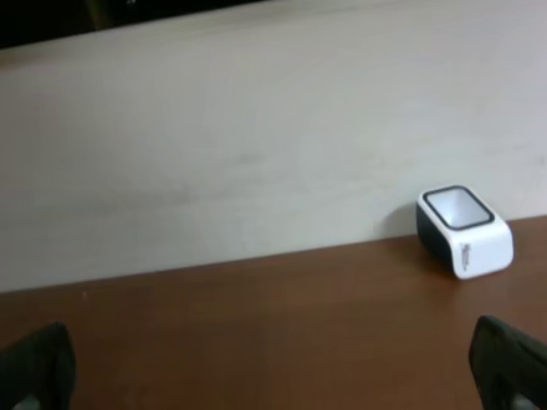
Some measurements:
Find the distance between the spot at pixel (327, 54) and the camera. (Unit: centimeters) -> roughly 56.0 centimeters
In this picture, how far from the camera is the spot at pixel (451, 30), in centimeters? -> roughly 54.9 centimeters
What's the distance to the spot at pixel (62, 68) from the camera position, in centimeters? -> roughly 56.8 centimeters
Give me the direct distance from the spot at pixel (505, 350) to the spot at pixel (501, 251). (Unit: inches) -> roughly 20.6 inches
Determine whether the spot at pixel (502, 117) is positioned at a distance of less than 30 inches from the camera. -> yes
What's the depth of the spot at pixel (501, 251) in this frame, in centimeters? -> roughly 53.5 centimeters
